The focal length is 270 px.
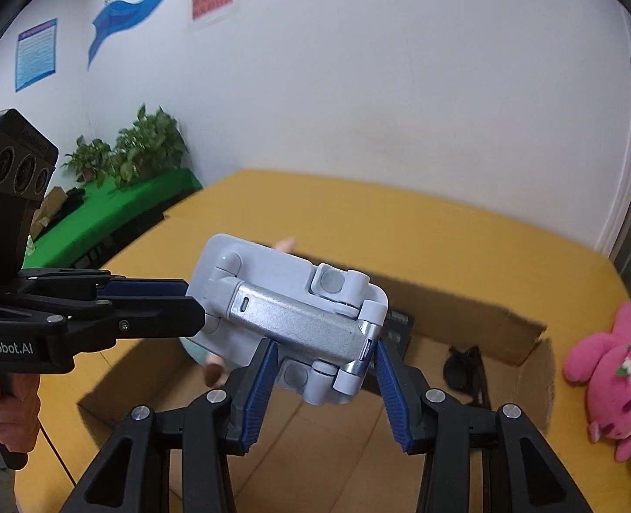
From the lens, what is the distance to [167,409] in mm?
253

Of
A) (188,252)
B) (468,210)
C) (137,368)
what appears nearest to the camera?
(137,368)

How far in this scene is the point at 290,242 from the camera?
0.346 m

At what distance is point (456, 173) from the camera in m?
0.638

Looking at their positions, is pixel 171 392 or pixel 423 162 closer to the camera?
pixel 171 392

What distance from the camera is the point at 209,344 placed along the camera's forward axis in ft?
0.420

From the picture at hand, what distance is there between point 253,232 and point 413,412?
21.43 inches

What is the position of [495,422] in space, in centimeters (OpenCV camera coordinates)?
(5.4, 4.9, 5.6)

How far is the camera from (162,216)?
3.575 ft

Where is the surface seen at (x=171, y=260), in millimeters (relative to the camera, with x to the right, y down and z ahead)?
(-305, 5, 512)

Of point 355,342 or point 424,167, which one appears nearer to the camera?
point 355,342

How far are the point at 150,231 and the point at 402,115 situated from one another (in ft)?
2.436

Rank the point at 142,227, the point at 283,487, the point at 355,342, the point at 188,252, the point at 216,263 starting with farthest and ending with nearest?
the point at 142,227
the point at 188,252
the point at 283,487
the point at 216,263
the point at 355,342

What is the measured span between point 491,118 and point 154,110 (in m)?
1.393

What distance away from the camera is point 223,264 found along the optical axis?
0.133 metres

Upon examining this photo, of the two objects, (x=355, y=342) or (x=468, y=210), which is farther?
(x=468, y=210)

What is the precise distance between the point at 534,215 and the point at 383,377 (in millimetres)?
775

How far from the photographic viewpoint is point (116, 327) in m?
0.081

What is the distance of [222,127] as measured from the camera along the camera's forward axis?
0.907 meters

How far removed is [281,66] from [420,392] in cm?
89.2

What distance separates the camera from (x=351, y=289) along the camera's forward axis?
0.396ft

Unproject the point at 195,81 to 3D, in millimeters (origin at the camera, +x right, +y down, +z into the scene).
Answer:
(-486, -708, 831)

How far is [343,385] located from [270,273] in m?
0.063
